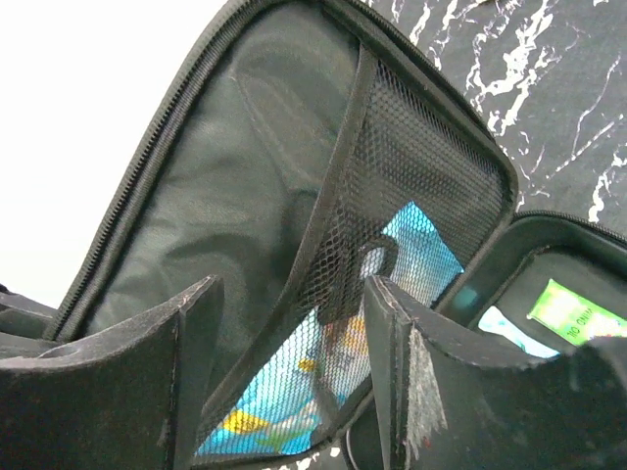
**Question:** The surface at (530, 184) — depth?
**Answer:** ~34.3 centimeters

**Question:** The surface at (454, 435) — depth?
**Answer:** ~6.5 centimeters

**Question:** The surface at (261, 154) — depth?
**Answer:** ~15.4 centimeters

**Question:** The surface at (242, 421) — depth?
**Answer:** ~21.4 centimeters

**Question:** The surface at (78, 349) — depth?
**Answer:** ~7.5 centimeters

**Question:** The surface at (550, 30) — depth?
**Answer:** ~36.3 centimeters

